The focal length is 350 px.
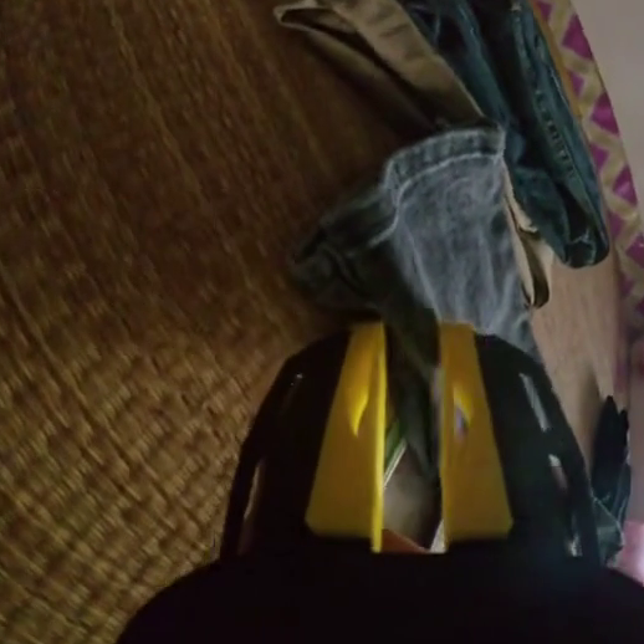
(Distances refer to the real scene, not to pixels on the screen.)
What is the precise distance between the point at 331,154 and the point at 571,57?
87.26 inches

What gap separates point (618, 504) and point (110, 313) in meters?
1.199

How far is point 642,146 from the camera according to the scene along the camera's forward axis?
1.296 m

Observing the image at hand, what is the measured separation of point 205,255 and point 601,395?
1215mm

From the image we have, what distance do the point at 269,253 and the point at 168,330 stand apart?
0.065 m

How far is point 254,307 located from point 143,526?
0.112m

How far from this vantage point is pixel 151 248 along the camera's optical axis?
0.147m

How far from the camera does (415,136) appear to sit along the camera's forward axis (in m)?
0.263

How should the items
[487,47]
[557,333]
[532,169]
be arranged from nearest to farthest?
[487,47], [532,169], [557,333]

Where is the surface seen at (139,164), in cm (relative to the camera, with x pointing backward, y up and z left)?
(-14.3, 6.8, 8.6)

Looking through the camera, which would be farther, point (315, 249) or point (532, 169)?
point (532, 169)

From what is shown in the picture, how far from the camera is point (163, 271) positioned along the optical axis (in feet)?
0.490

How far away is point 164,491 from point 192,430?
0.029 meters

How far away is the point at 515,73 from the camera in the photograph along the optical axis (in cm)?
23.3

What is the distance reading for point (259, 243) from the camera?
0.591 ft

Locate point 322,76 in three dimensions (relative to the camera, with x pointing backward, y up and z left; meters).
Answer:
(-0.210, 0.167, 0.009)

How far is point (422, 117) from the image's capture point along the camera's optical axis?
0.249 meters

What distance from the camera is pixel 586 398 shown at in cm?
69.6

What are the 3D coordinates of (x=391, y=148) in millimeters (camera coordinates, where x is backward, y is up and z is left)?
(-248, 134, -47)

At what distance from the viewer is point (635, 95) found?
1.164 meters

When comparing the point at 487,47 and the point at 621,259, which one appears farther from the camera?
the point at 621,259

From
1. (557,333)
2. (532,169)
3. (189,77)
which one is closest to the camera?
(189,77)

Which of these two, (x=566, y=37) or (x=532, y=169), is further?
(x=566, y=37)
